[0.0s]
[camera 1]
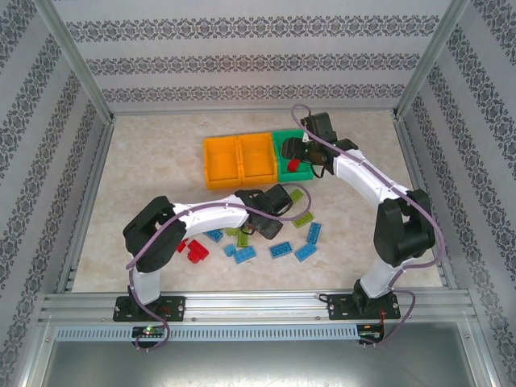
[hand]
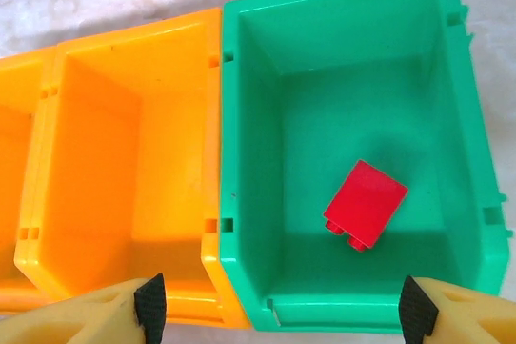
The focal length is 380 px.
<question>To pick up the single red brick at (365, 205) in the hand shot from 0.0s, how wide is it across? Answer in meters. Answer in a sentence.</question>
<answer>To grasp the single red brick at (365, 205) in the hand shot from 0.0s, the gripper must open about 0.032m.</answer>
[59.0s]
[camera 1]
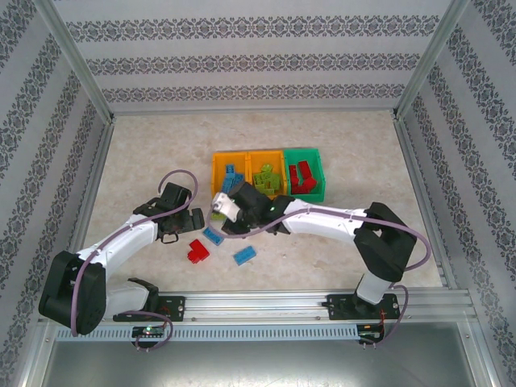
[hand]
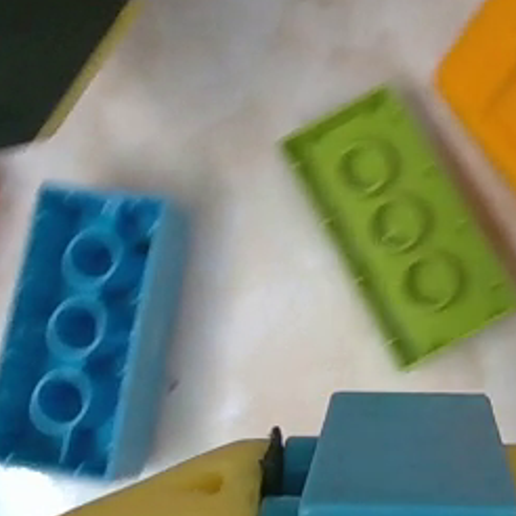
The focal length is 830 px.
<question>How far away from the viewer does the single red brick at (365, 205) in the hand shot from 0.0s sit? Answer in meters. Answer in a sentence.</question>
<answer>The camera is separated from the single red brick at (365, 205) in the hand shot from 0.0s by 0.206m.</answer>
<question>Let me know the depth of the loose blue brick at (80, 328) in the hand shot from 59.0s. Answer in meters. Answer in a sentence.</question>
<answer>The camera sees the loose blue brick at (80, 328) in the hand shot from 59.0s at a depth of 0.189m.</answer>
